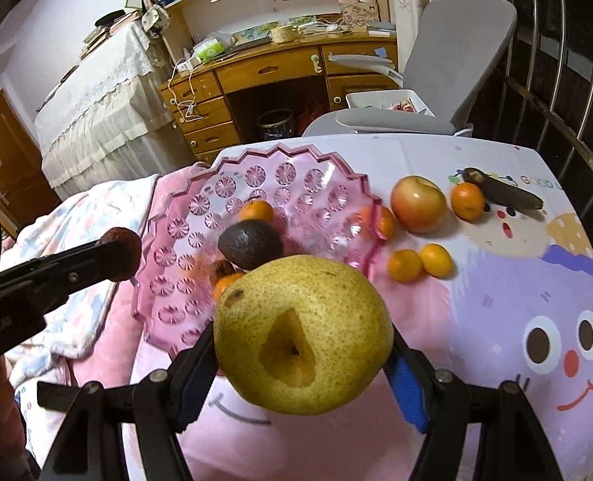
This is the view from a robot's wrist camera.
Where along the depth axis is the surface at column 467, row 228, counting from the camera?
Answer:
Roughly 261 millimetres.
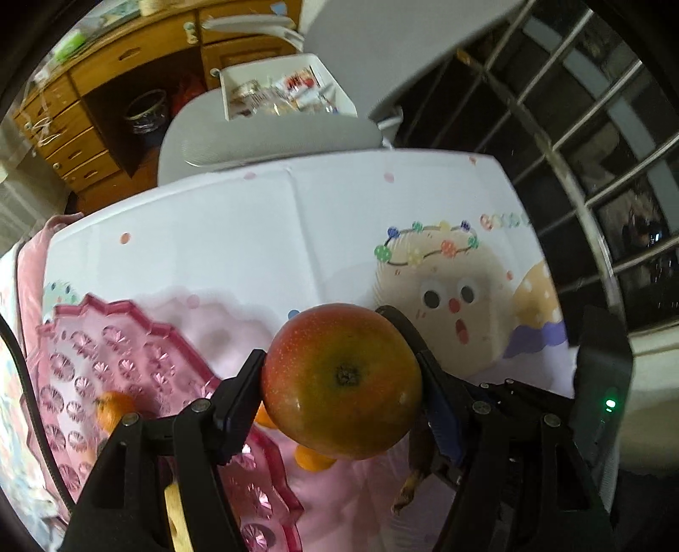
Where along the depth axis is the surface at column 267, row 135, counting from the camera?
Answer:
Roughly 235 millimetres.
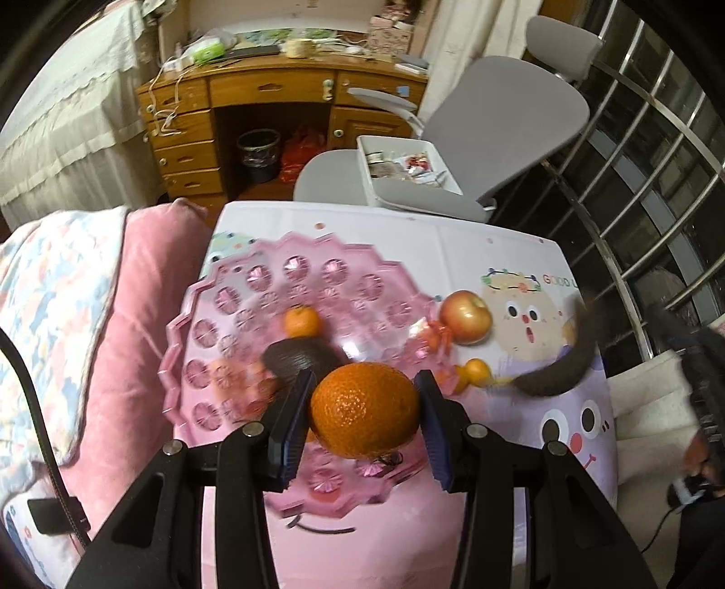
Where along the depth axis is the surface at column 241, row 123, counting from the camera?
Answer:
Roughly 1144 millimetres.
